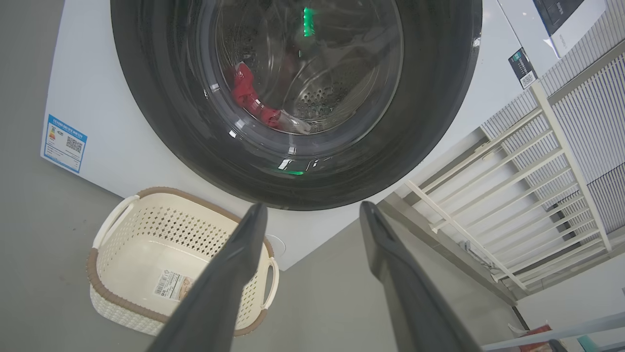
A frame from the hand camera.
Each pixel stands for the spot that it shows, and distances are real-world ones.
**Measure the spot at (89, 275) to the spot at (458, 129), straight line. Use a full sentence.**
Going straight from the spot at (89, 275) to the spot at (458, 129) covers 627 mm.

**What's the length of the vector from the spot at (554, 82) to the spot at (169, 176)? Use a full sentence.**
The vector from the spot at (554, 82) to the spot at (169, 176) has a length of 1681 mm.

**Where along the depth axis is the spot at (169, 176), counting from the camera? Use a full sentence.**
In this image, the depth of the spot at (169, 176) is roughly 479 mm.

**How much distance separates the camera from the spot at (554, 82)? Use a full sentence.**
The camera sees the spot at (554, 82) at a depth of 1099 mm.

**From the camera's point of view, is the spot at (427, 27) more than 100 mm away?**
Yep

